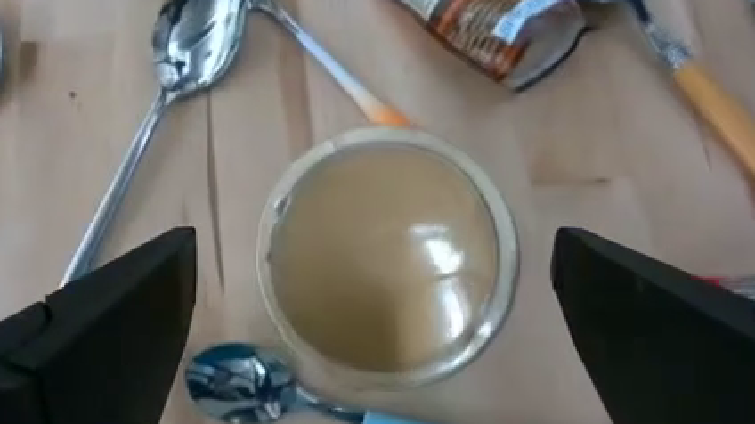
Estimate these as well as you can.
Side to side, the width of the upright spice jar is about 0.057 metres.
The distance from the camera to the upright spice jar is 0.128 metres.
